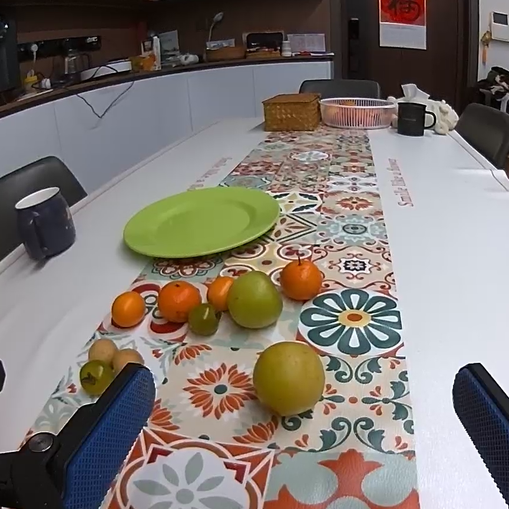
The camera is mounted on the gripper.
The wider of the dark blue mug at (45, 220) and the yellow-green fruit at (287, 373) in real life is the dark blue mug.
Horizontal move in the image needed to bring the dark blue mug at (45, 220) to the yellow-green fruit at (287, 373): right.
The horizontal direction the green plate at (198, 222) must move in the image to reach the black mug at (411, 116) is right.
Pushing the black mug at (411, 116) to the yellow-green fruit at (287, 373) moves it, in depth from the camera, closer
The side of the image the smooth orange at (179, 297) must move toward to reach the black mug at (411, 116) is the right.
